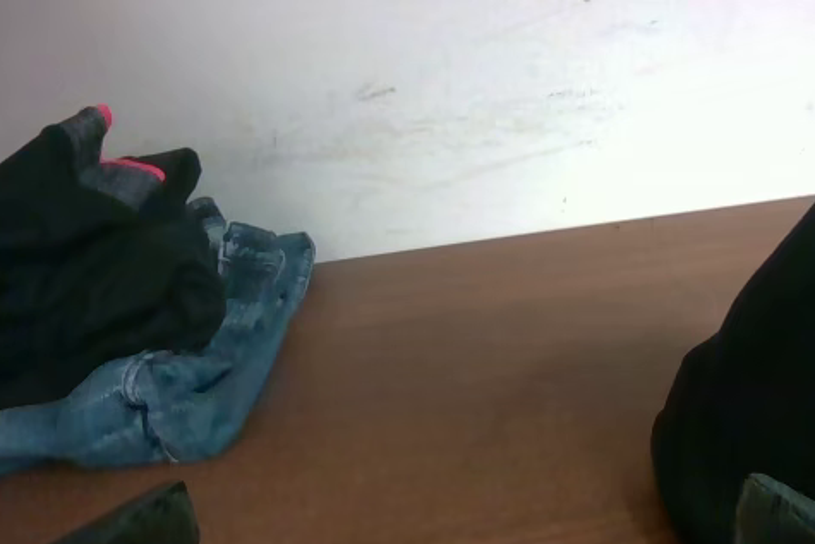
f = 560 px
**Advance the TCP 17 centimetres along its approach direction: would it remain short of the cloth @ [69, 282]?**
Yes

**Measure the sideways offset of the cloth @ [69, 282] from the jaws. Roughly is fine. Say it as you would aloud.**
Twenty-six centimetres left

